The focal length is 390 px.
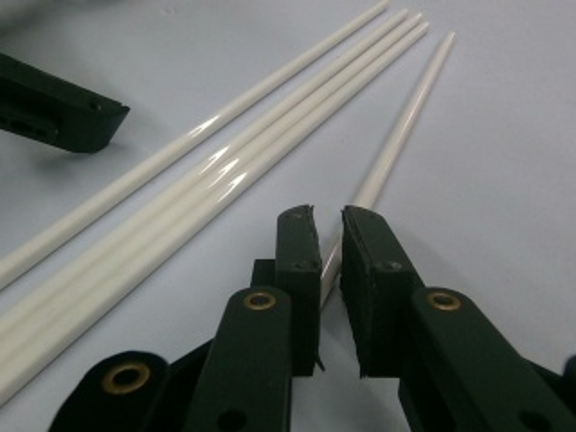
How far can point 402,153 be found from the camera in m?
0.131

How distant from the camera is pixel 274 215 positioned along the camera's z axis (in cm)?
11.6

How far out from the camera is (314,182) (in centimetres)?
12.8

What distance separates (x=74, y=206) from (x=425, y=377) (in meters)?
0.120

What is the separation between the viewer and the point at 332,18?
0.167 meters

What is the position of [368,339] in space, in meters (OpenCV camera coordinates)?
(0.015, 0.024, 0.074)

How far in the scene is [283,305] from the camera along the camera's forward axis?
0.069 meters

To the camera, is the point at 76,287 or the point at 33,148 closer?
the point at 76,287

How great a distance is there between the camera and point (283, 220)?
9.4 cm

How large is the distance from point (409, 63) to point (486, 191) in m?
0.061

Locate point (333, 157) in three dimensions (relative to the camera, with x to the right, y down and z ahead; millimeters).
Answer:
(16, -20, 132)

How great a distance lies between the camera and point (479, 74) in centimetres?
14.5

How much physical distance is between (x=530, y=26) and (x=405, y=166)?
88mm

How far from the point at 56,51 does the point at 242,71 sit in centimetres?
8.6

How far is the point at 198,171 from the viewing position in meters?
0.132

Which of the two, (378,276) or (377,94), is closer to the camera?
(378,276)

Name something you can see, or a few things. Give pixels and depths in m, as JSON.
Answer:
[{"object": "stick", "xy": [398, 137], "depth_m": 0.134}]

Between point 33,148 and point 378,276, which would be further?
point 33,148
